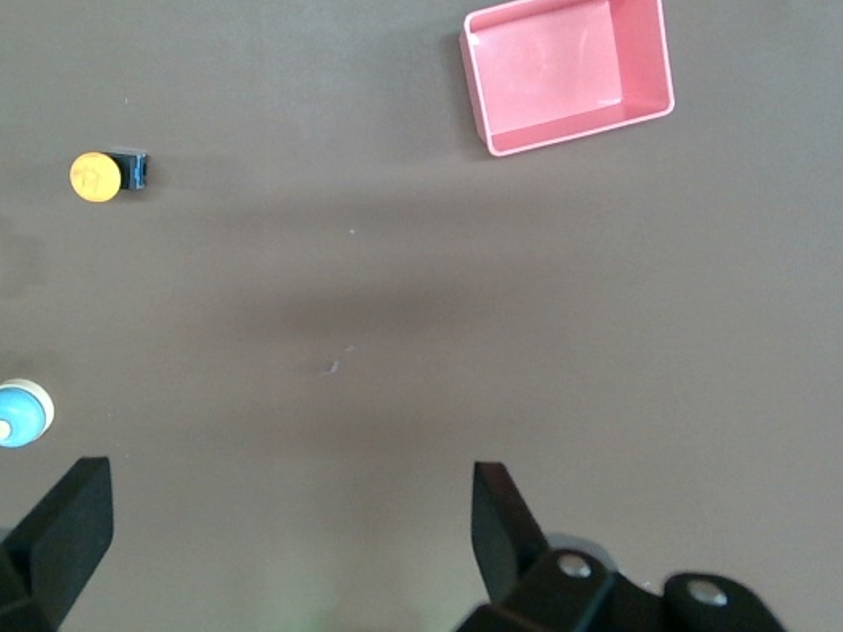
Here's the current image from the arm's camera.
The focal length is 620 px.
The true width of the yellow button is 4 centimetres.
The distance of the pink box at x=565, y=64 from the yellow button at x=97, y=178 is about 40 centimetres.
